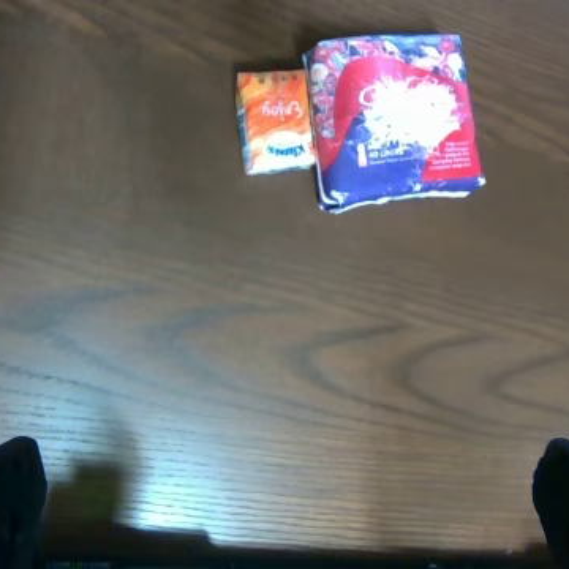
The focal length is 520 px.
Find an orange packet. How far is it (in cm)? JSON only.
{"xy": [272, 95], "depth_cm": 38.9}
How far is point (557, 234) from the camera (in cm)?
49.6
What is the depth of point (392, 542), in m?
0.456
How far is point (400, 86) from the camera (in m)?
0.387
